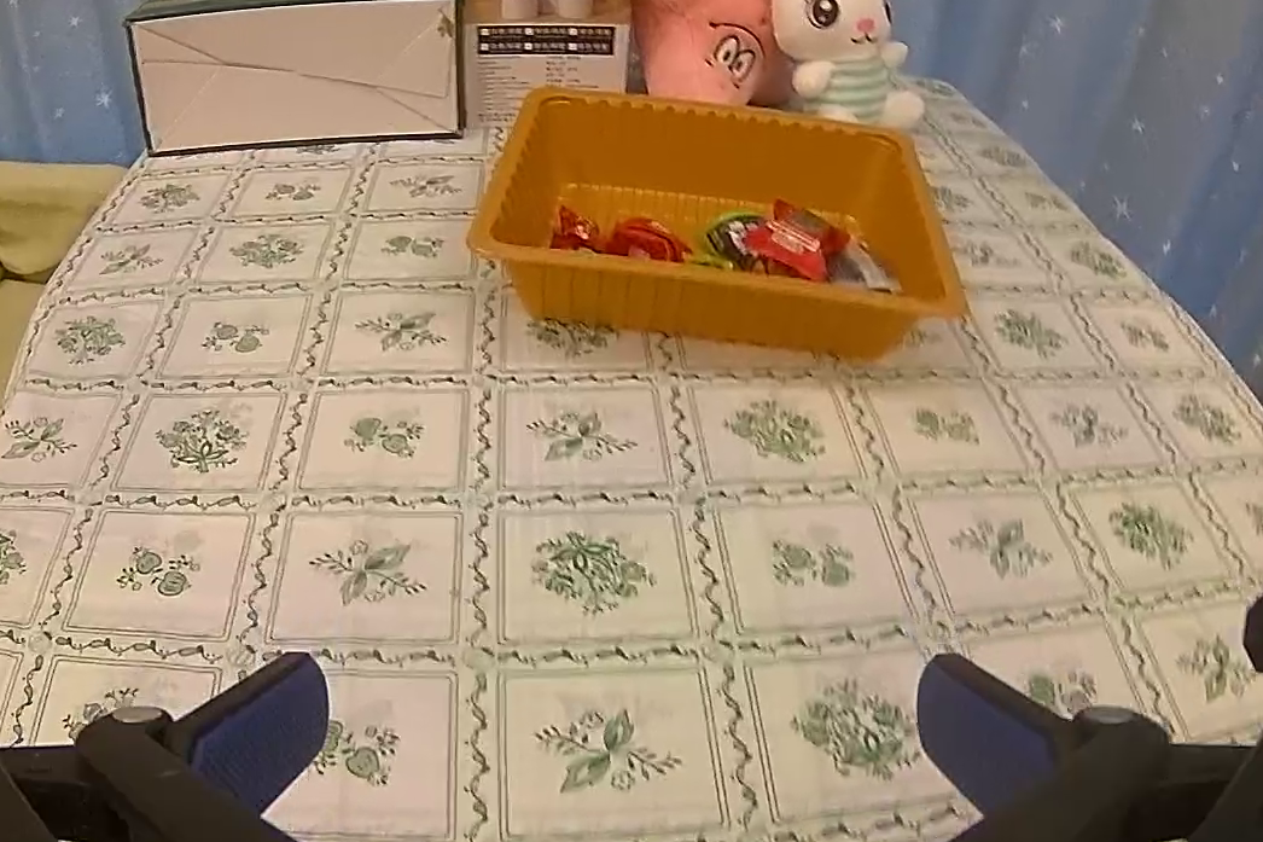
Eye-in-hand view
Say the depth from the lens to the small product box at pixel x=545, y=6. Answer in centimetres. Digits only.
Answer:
63.7
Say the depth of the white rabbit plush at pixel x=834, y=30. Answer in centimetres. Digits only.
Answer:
64.7
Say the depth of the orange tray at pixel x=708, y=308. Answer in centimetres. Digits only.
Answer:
48.4
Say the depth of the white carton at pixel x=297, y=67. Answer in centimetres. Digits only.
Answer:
62.3
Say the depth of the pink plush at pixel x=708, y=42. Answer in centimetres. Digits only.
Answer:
67.4
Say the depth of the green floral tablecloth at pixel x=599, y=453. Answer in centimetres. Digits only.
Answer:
44.5
